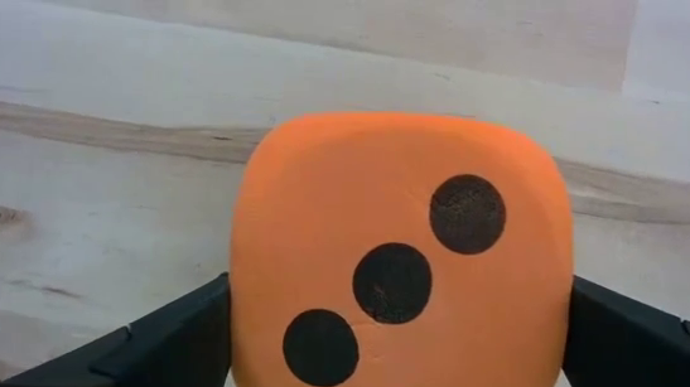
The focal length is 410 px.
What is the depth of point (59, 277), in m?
0.17
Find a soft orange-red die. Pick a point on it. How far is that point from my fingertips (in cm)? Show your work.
Where the fingertips would meet: at (403, 294), depth ≈ 10.9 cm
Soft orange-red die: at (395, 277), depth ≈ 9.3 cm
Forward = object depth - fingertip depth = 9.3 - 10.9 = -1.6 cm
Right of the fingertips ≈ -0.3 cm
Down from the fingertips ≈ -0.6 cm
Total distance = √(forward² + right² + down²) = √((-1.6)² + (-0.3)² + (-0.6)²) = 1.7 cm
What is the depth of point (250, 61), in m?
0.17
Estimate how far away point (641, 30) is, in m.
0.17
